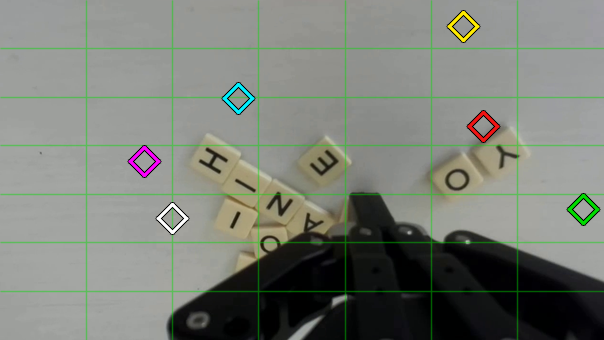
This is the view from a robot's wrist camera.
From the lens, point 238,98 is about 15.7 cm away.
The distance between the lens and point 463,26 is 14.1 cm.
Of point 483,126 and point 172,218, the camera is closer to point 483,126.
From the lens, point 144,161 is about 17.1 cm away.
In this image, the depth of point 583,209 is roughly 17.2 cm.
